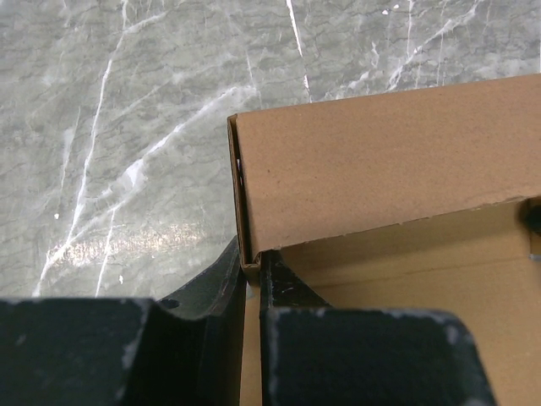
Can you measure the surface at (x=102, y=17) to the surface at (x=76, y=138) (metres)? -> 0.082 metres.
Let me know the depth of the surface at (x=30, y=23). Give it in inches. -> 7.9 inches.
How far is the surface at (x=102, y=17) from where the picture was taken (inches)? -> 8.1 inches.
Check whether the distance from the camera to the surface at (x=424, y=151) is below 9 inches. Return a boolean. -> True
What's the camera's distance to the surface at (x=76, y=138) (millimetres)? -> 190 millimetres.
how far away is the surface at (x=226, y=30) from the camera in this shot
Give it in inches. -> 8.5 inches.
